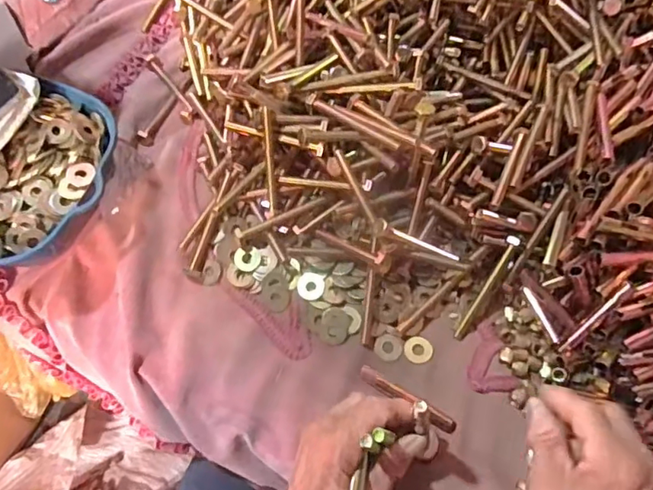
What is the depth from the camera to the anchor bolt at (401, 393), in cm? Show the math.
Opposite edges: (361, 370), (455, 429)
Real span parallel to the image plane ≈ 9.4 cm
Apparent span = √((455 − 361)² + (429 − 370)²) = 111 px
Focal length ≈ 550 px
Depth = focal length × real span ÷ apparent span = 550 × 9.4 ÷ 111 = 46.6 cm
